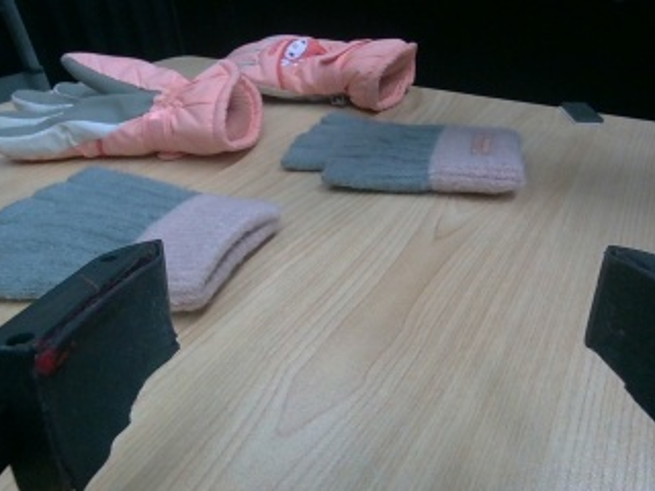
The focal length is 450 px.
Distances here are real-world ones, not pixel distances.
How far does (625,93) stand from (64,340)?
2.063ft

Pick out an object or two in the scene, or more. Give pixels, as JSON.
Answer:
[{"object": "grey knit gloves", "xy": [111, 240]}]

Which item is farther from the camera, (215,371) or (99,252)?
(99,252)

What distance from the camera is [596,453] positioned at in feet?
0.435

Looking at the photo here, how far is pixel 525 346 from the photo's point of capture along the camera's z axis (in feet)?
0.552

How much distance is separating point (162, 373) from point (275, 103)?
0.312 meters

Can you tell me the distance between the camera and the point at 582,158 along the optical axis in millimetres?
301

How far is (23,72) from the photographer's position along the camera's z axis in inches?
57.76

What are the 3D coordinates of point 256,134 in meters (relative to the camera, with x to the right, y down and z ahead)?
(-0.053, -0.084, 0.335)

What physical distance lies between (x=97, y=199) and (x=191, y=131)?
7.5 cm

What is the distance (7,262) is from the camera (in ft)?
0.705

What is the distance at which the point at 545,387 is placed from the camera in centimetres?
15.3

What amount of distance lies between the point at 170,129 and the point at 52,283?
5.49 inches

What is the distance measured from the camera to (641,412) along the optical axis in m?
0.143

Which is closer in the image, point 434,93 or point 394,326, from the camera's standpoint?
point 394,326

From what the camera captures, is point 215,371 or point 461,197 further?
point 461,197

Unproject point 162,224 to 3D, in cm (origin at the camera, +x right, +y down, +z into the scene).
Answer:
(-8.1, -1.1, 21.9)

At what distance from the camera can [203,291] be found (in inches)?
7.22
